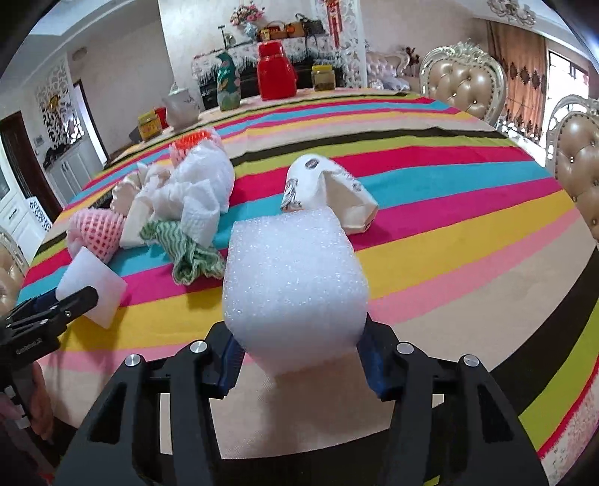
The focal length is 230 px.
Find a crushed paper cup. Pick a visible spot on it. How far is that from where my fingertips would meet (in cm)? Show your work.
Where the fingertips would meet: pixel (303, 310), depth ≈ 12.9 cm
Crushed paper cup: pixel (330, 194), depth ≈ 17.9 cm
Forward = object depth - fingertip depth = 17.9 - 12.9 = 5.0 cm
Right of the fingertips ≈ 2.1 cm
Down from the fingertips ≈ -7.8 cm
Distance = sqrt(forward^2 + right^2 + down^2) = sqrt(5.0^2 + 2.1^2 + (-7.8)^2) = 9.5 cm
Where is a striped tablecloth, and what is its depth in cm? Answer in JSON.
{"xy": [468, 209], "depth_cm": 20.0}
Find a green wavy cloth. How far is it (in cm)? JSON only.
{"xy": [187, 254], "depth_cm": 16.5}
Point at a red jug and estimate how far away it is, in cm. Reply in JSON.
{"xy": [275, 71], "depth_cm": 64.2}
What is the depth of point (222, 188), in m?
0.23
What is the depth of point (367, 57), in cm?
222.2
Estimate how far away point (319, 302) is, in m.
0.08
